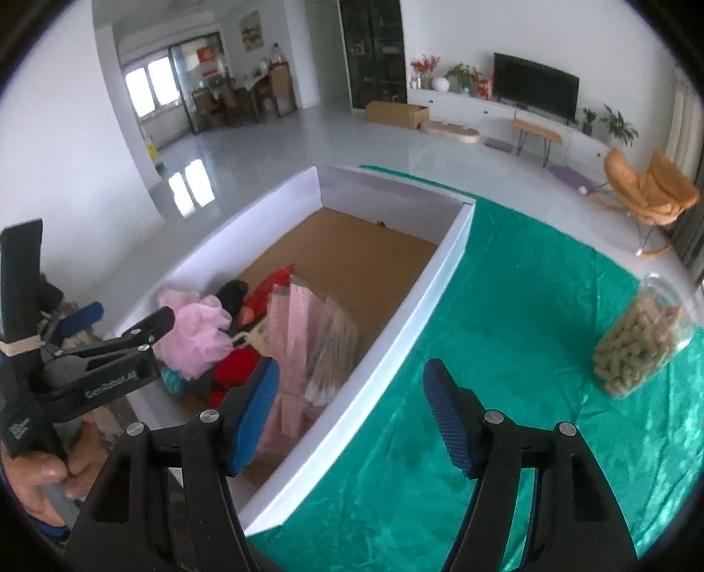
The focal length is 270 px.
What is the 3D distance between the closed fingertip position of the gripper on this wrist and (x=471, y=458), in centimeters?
7.7

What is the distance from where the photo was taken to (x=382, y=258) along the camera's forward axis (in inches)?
17.92

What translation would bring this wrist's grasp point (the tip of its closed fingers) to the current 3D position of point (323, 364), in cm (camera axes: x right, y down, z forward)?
(-2.8, 4.1, 15.0)

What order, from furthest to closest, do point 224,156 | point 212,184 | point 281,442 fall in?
1. point 224,156
2. point 212,184
3. point 281,442

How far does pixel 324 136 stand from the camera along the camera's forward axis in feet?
7.928

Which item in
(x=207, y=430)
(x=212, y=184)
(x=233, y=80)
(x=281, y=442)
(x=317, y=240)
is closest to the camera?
(x=207, y=430)

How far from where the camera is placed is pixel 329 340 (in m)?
0.296

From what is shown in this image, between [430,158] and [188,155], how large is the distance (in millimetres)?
3050

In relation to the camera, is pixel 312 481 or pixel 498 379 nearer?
pixel 312 481

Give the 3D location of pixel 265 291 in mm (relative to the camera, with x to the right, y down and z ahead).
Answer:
(-118, 0, 372)

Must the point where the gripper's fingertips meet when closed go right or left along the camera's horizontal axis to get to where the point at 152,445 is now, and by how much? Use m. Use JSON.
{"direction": "left", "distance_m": 0.063}

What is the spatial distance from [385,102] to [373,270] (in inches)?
107.37

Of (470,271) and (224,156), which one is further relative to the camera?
(224,156)

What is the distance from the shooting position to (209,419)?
0.071 metres

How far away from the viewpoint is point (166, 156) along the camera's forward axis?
9.991 feet

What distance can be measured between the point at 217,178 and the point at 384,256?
2296mm

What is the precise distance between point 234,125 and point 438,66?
314.0cm

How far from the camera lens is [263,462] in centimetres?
25.5

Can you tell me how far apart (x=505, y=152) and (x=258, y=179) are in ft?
7.009

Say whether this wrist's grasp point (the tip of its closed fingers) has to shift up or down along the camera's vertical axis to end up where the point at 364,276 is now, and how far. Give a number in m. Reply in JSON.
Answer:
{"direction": "up", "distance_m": 0.061}

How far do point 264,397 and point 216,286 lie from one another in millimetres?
351

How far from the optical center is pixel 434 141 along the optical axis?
2.086m

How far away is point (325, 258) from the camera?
1.535ft

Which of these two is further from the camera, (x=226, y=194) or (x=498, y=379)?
(x=226, y=194)

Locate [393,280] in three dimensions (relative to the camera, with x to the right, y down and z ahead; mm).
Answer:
(70, -17, 423)

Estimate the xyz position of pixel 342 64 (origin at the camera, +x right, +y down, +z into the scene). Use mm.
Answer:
(-106, -3361, 2991)

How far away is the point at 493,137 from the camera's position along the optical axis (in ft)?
6.787
